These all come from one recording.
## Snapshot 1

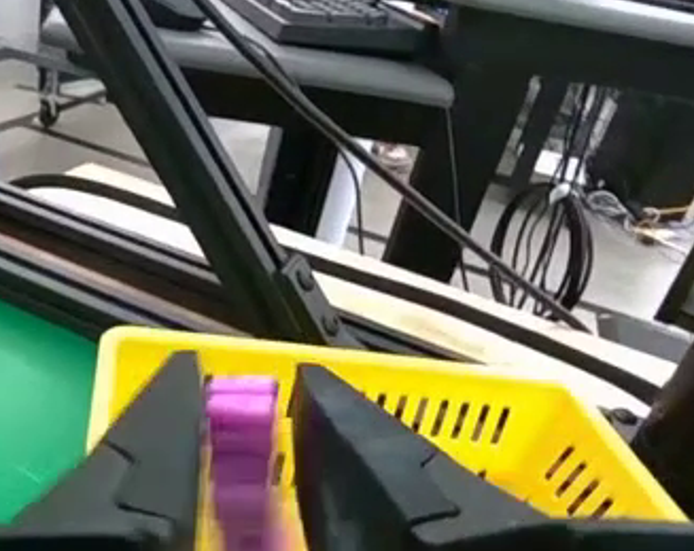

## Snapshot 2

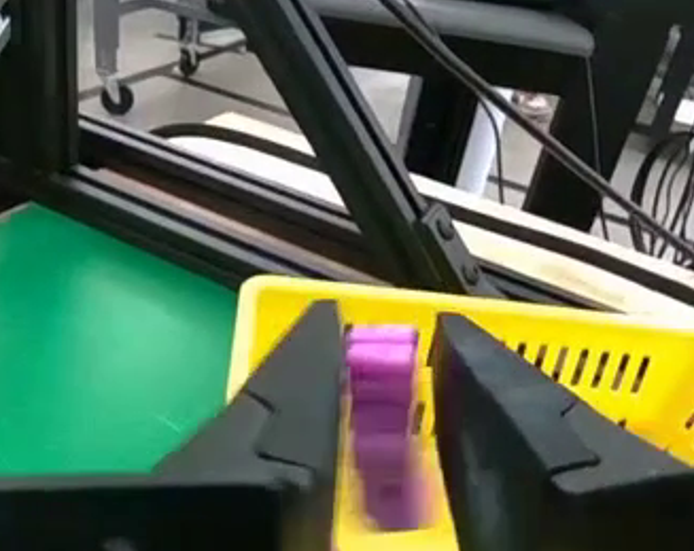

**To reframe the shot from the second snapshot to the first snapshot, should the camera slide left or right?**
right

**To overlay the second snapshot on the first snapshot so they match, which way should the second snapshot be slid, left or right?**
left

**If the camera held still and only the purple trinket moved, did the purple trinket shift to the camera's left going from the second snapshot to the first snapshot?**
yes

